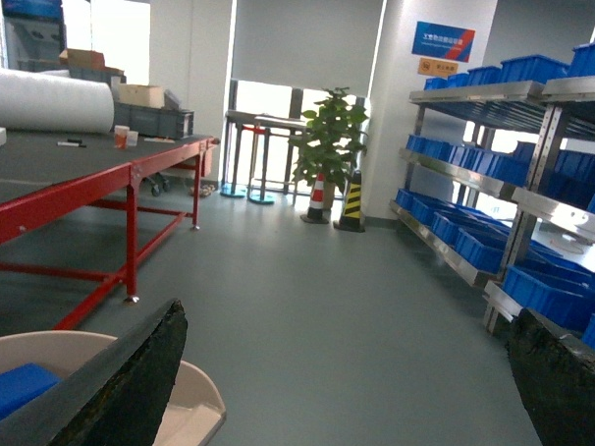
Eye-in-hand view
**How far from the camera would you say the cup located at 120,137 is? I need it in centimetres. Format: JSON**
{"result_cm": 241.6}

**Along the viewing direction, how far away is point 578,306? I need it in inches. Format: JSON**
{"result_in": 71.4}

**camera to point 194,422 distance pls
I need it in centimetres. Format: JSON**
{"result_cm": 28.7}

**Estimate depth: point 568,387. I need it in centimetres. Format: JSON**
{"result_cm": 7.6}

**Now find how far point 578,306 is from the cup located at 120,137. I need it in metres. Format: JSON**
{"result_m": 2.648}

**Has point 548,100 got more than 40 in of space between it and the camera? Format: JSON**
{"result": true}

